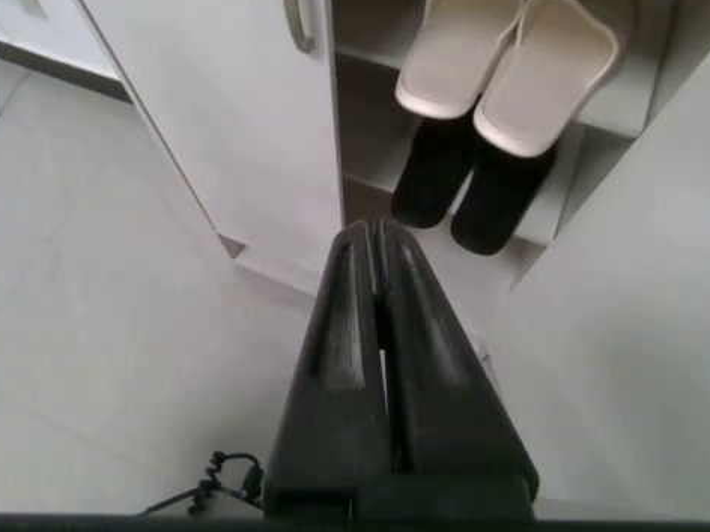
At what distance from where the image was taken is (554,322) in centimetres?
59.6

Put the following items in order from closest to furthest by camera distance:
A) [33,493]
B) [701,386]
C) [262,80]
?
[701,386], [262,80], [33,493]

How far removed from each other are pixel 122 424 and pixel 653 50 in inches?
41.80

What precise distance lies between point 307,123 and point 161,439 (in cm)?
75.1

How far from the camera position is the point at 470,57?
0.482m

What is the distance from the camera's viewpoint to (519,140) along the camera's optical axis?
0.441 meters

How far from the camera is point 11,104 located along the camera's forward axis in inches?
50.97

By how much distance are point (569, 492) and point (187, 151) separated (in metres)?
0.676

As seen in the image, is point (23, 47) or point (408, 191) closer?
point (408, 191)

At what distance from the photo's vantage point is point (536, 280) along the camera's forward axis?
62.4 cm

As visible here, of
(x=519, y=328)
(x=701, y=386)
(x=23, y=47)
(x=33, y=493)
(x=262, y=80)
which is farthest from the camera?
(x=23, y=47)

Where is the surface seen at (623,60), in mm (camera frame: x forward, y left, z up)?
(491, -262, 201)

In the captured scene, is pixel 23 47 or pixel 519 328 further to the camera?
pixel 23 47

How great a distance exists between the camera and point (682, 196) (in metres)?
0.365

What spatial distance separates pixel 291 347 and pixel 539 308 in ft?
1.846

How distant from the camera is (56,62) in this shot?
124.8 centimetres

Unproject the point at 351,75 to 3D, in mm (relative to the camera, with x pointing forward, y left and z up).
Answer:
(778, 6, 299)

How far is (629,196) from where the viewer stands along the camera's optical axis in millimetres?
424

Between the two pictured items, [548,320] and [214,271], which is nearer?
[548,320]

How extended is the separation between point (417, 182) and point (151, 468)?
757 mm

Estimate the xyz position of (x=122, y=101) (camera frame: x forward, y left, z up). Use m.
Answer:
(1.276, 0.606, 0.431)

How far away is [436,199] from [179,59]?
1.212 feet

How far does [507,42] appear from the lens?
0.493 m
